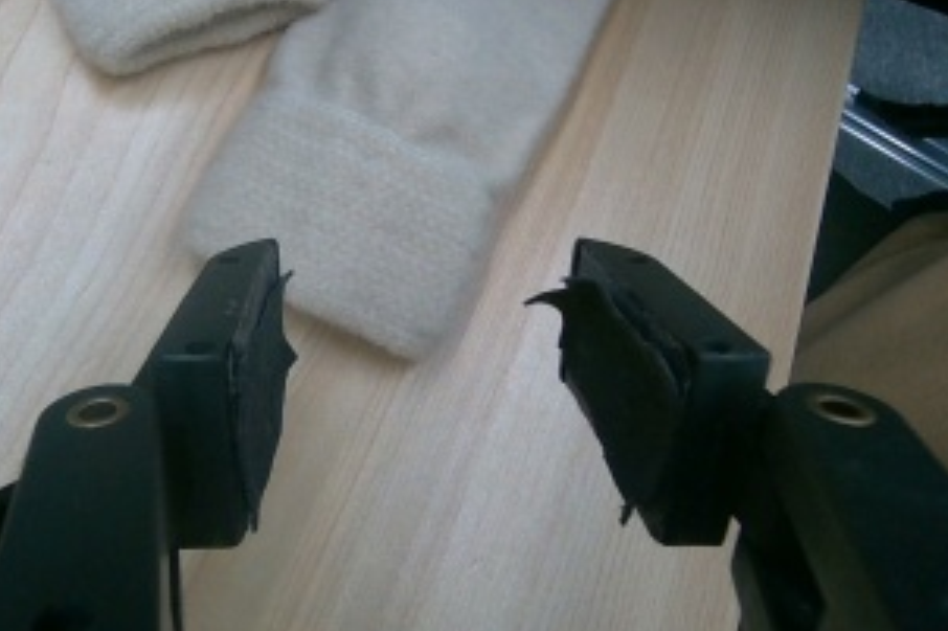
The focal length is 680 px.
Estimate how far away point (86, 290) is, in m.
0.17
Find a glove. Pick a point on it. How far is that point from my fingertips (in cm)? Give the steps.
Where the fingertips would meet: at (441, 320), depth ≈ 11.2 cm
Glove: at (381, 142), depth ≈ 18.1 cm
Ahead = object depth − fingertip depth = 18.1 − 11.2 = 6.9 cm
Right of the fingertips ≈ -1.0 cm
Down from the fingertips ≈ -4.6 cm
Straight-line distance = √(ahead² + right² + down²) = √(6.9² + (-1.0)² + (-4.6)²) = 8.4 cm
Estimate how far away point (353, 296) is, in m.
0.17
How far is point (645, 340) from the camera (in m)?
0.09
